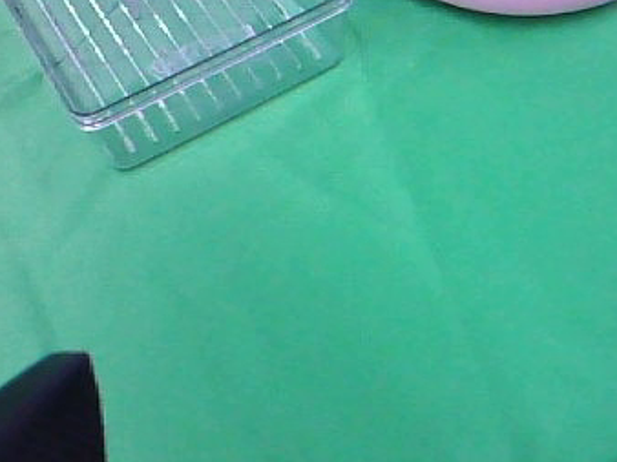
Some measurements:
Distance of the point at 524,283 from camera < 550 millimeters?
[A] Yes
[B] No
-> [A]
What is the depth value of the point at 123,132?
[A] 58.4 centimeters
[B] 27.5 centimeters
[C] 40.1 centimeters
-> [C]
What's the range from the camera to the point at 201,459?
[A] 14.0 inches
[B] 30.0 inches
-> [A]
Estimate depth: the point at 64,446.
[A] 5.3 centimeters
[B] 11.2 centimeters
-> [B]
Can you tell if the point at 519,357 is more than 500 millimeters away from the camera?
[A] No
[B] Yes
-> [A]
